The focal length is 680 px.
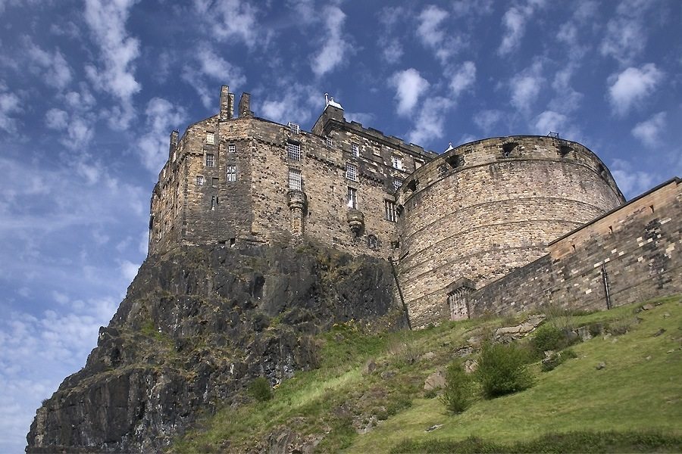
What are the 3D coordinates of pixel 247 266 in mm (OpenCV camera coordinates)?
(-5168, 2197, 37562)

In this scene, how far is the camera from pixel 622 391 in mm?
16906

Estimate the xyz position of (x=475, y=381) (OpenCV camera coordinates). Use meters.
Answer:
(4.35, 5.01, 22.00)

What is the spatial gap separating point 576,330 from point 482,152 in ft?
66.9

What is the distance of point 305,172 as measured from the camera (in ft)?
142

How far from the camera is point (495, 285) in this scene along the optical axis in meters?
35.5

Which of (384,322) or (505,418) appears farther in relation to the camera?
(384,322)

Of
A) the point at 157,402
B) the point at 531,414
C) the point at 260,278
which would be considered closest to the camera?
the point at 531,414

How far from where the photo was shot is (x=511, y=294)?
34.4 m

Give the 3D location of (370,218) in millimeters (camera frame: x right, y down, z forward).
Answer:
(1935, -578, 45125)

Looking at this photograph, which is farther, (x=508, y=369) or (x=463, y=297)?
(x=463, y=297)

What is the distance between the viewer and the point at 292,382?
32.1 m

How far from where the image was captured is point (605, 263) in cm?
2939

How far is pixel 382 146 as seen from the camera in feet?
163

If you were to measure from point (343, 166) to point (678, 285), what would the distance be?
2446 centimetres

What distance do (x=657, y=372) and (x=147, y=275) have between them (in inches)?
1102

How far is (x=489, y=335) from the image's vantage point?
2742 centimetres

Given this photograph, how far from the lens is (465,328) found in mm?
31719

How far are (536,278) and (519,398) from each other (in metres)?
14.6

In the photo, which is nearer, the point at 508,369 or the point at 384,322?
the point at 508,369

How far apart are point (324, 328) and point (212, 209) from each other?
32.9 ft

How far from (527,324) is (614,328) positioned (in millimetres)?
5072

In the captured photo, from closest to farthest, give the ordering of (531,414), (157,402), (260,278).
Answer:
(531,414)
(157,402)
(260,278)
